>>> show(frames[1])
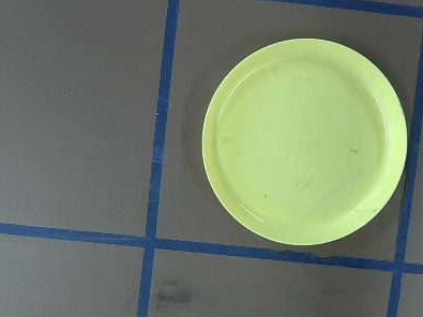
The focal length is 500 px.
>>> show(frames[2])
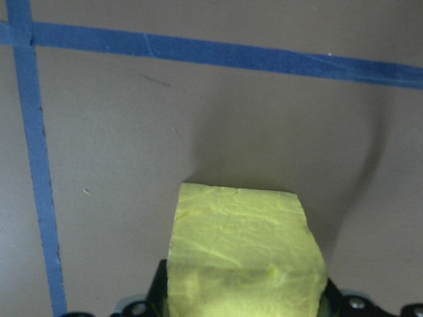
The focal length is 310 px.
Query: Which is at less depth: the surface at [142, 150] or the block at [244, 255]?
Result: Comparing how far the surface at [142, 150] and the block at [244, 255] are from the camera, the nearer is the block at [244, 255].
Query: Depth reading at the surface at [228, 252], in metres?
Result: The camera is separated from the surface at [228, 252] by 0.114 metres.
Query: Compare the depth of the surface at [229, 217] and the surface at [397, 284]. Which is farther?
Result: Comparing the surface at [397, 284] and the surface at [229, 217], the more distant object is the surface at [397, 284].
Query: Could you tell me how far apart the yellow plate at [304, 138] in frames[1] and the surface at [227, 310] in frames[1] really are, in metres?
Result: Going straight from the yellow plate at [304, 138] in frames[1] to the surface at [227, 310] in frames[1] covers 0.179 metres.
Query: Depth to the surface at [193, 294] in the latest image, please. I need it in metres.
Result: The estimated depth of the surface at [193, 294] in the latest image from the camera is 0.114 metres.
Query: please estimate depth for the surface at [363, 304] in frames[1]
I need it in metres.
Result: The surface at [363, 304] in frames[1] appears at a camera distance of 0.471 metres.
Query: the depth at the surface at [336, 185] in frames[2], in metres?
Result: Seen from the camera, the surface at [336, 185] in frames[2] lies at a depth of 0.160 metres.
